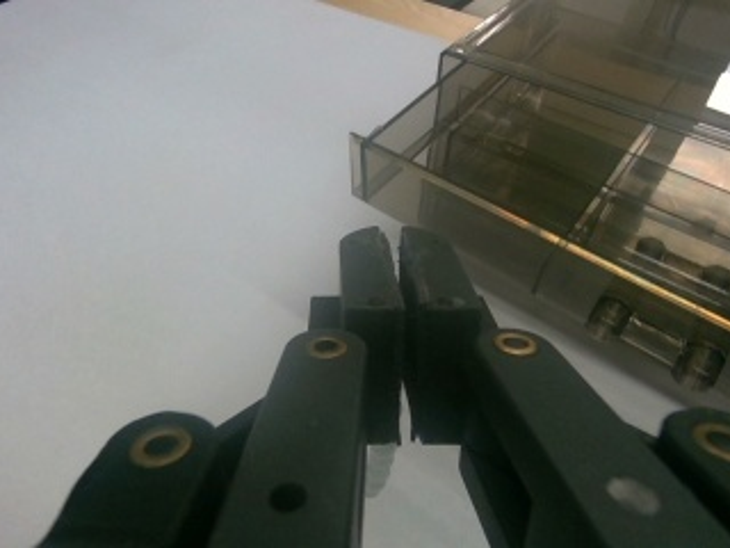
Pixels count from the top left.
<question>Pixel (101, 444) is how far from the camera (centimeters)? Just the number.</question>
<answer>20.2</answer>
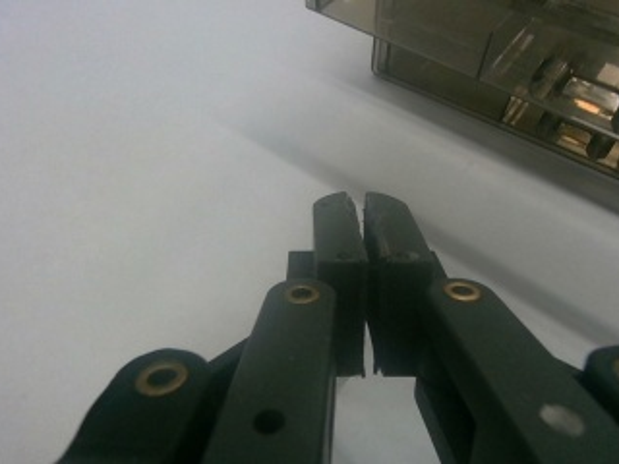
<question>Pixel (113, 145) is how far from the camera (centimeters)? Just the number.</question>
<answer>23.1</answer>
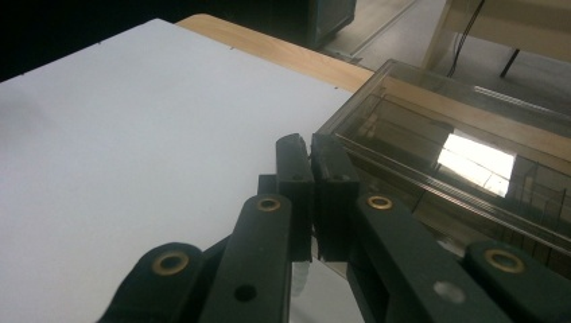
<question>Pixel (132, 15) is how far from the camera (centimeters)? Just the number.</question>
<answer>90.7</answer>
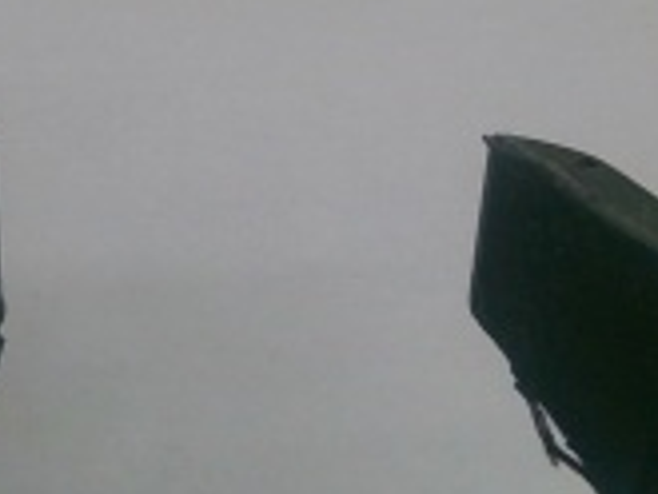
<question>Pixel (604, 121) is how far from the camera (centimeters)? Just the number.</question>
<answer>28.3</answer>
